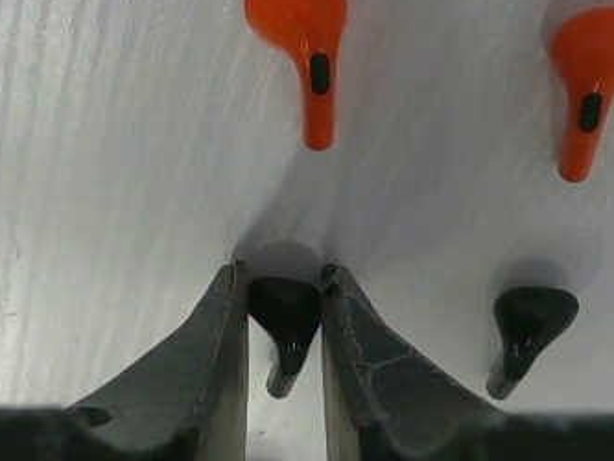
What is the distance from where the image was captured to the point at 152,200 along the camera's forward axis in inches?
5.55

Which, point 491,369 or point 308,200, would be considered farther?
point 491,369

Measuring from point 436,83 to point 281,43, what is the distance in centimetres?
3.0

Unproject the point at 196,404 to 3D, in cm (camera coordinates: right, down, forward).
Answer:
(-1.2, 1.9, 8.0)

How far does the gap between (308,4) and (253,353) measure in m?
0.082

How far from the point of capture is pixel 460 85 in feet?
0.413

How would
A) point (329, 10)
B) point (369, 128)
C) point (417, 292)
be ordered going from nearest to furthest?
1. point (329, 10)
2. point (369, 128)
3. point (417, 292)

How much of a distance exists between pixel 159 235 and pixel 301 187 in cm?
3.1

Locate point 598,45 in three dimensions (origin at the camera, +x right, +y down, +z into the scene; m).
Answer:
(0.046, -0.029, 0.112)

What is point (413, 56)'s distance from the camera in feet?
0.404

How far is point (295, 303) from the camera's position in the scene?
0.482 ft

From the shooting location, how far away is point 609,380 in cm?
16.5

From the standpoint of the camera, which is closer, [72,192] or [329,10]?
[329,10]

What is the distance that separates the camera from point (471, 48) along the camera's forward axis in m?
0.122

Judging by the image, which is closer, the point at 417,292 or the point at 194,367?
the point at 194,367

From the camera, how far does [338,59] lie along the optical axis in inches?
4.87

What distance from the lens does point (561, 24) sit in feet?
0.392

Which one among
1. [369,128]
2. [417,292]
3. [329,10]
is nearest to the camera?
[329,10]

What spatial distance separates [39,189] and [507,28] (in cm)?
9.2

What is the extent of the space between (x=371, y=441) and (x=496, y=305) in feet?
0.300

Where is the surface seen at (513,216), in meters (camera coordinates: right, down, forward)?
(0.040, -0.003, 0.141)

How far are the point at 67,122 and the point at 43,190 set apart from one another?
1.6cm

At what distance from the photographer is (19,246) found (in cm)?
14.8
